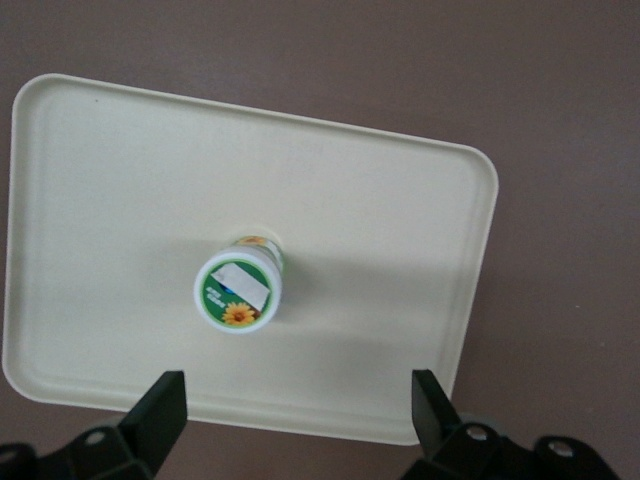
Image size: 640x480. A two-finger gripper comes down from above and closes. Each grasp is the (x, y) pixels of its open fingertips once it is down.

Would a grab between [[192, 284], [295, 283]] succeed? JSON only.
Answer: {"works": true}

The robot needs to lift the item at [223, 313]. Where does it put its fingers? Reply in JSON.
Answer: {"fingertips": [[196, 253], [290, 307]]}

